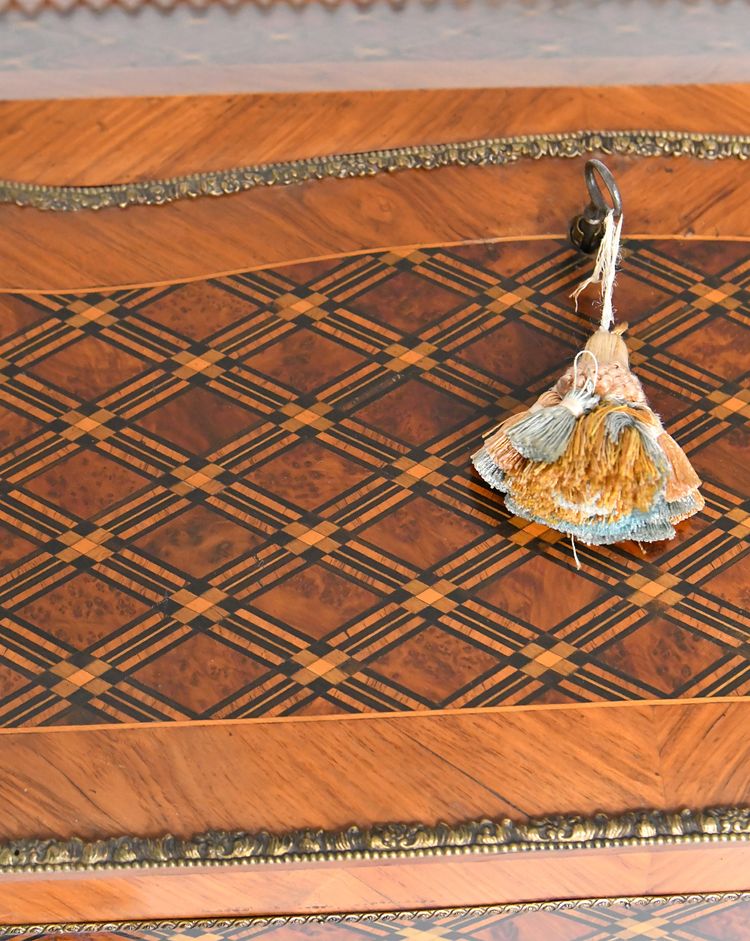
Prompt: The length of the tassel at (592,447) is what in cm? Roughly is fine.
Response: I'd say 11 cm.

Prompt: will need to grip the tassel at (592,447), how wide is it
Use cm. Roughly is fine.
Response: Probably around 7 cm.

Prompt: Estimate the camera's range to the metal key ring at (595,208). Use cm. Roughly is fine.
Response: Close to 79 cm.

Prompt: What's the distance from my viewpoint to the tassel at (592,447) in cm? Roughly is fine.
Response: Approximately 74 cm.

